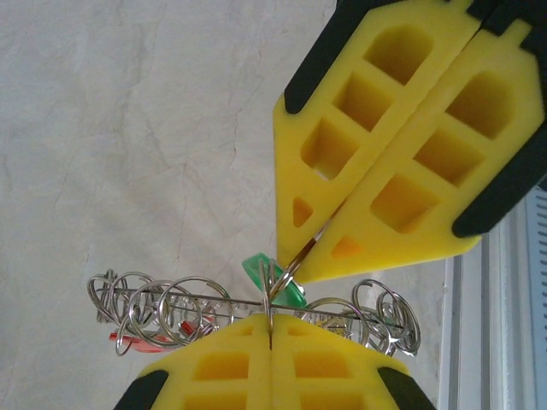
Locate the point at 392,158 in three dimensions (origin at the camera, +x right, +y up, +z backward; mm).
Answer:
(25, 10, -67)

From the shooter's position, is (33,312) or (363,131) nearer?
(363,131)

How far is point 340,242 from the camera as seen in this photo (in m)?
0.072

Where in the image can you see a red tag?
(135, 341)

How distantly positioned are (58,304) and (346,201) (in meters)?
0.302

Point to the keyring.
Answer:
(214,301)

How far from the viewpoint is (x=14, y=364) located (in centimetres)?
26.6

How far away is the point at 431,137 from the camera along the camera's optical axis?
0.067 metres

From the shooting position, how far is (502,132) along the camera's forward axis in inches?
2.40

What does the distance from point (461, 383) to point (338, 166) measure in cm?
31.5

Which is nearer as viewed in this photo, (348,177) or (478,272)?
(348,177)

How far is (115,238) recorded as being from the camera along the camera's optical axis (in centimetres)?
31.0

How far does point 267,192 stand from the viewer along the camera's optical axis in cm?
34.3

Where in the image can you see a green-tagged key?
(275, 278)

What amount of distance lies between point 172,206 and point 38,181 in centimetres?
13.1

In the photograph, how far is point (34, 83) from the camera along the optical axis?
36.0cm

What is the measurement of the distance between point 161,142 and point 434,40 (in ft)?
1.060

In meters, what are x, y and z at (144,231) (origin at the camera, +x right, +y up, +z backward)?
(-0.117, -0.023, -0.315)

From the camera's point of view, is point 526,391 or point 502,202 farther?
point 526,391

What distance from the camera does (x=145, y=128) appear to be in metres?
0.354
